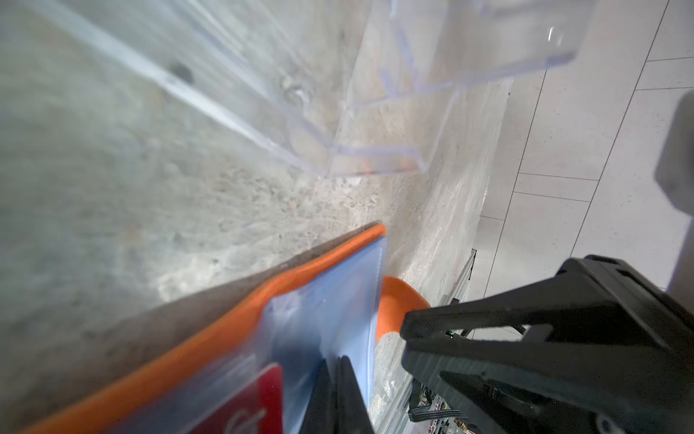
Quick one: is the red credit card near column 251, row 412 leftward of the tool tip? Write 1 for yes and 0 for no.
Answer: 1
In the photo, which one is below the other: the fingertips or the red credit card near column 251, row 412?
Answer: the red credit card near column 251, row 412
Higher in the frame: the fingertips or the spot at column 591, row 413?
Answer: the fingertips
